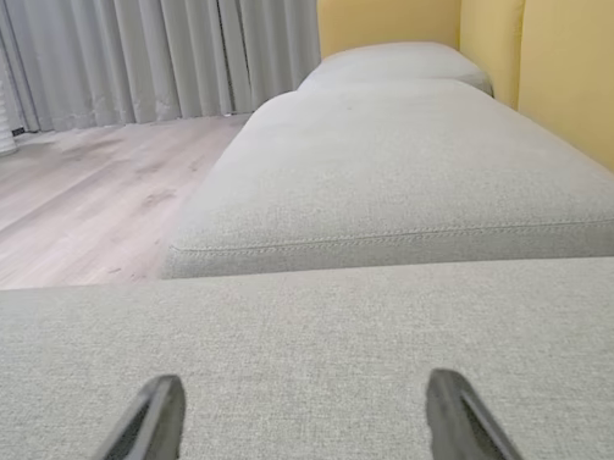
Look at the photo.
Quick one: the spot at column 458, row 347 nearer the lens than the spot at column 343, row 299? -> yep
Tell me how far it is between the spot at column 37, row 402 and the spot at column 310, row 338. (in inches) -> 5.8 inches
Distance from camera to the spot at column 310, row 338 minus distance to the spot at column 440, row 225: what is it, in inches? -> -12.2 inches
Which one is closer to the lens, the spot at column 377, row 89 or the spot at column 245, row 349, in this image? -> the spot at column 245, row 349
